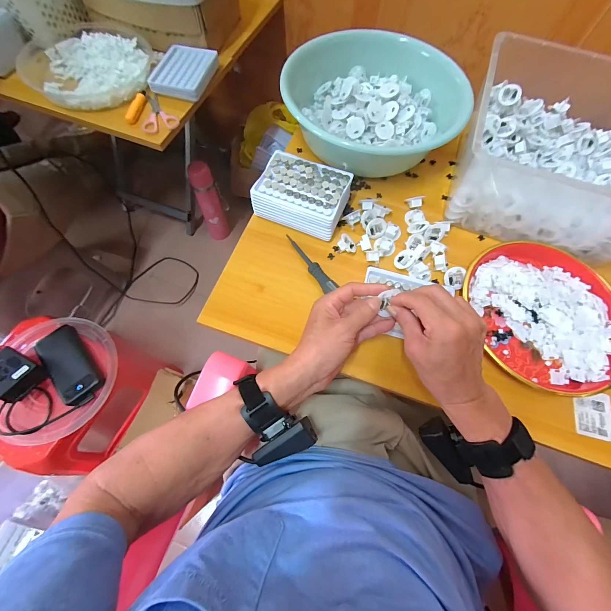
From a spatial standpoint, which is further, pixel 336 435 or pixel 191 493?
pixel 336 435

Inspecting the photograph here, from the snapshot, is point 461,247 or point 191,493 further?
point 461,247

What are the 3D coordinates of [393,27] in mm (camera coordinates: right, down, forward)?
(196, -620, 648)

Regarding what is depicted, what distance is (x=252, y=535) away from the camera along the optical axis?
0.241 metres

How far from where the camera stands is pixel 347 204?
0.476 m

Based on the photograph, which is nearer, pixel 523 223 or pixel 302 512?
pixel 302 512

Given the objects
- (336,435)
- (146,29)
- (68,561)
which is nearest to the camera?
(68,561)

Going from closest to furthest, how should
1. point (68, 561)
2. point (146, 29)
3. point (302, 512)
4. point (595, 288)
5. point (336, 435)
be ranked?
point (68, 561)
point (302, 512)
point (336, 435)
point (595, 288)
point (146, 29)

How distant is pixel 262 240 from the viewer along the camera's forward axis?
44.2 cm

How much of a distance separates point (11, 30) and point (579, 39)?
1035 millimetres

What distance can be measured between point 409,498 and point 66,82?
2.709 feet

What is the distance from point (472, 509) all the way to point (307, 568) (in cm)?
21.7

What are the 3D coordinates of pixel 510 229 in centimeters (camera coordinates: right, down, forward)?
(30.5, -11.4, 43.3)

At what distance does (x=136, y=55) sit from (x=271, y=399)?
25.97 inches

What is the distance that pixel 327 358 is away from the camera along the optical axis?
314mm

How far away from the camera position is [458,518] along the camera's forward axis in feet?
1.067

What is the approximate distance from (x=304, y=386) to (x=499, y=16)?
2.673ft

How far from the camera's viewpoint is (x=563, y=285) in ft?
1.393

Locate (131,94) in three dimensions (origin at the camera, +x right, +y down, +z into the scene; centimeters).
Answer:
(-30.7, -37.4, 51.6)

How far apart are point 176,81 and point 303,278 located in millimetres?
439

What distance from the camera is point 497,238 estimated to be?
1.500 feet

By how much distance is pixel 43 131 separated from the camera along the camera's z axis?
1.028 m

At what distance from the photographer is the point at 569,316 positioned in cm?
39.5
